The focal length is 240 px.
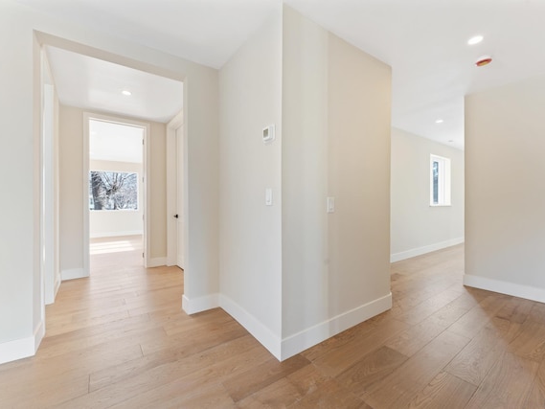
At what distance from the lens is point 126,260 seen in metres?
4.70

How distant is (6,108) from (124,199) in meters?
7.55

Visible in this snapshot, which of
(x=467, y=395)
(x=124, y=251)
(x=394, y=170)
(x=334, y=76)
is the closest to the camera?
(x=467, y=395)

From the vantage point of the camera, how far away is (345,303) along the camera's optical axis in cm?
208

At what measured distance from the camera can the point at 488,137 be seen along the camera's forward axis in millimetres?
3016

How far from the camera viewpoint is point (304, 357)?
5.61 ft

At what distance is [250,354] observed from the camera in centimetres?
174

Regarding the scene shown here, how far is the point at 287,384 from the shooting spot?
1.45 meters

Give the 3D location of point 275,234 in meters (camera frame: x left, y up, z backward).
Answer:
(-0.03, -0.22, -1.75)

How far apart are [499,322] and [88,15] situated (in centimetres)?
432

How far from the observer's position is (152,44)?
2164mm

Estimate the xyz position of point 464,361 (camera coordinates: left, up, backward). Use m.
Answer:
(-1.34, -1.09, -1.62)

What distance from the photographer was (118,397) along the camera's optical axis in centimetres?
137

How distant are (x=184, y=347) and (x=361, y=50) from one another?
9.68 ft

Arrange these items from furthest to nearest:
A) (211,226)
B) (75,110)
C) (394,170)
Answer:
(394,170) → (75,110) → (211,226)

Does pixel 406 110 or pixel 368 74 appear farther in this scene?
pixel 406 110

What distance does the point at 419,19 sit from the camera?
181 cm

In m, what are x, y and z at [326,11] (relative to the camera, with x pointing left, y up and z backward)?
(-0.40, 1.41, -1.74)

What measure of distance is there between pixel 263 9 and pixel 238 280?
2.21 m

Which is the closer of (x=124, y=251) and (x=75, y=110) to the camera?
(x=75, y=110)

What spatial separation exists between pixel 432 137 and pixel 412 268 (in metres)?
2.96

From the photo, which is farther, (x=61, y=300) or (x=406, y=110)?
(x=406, y=110)

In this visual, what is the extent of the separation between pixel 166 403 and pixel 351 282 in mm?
1571
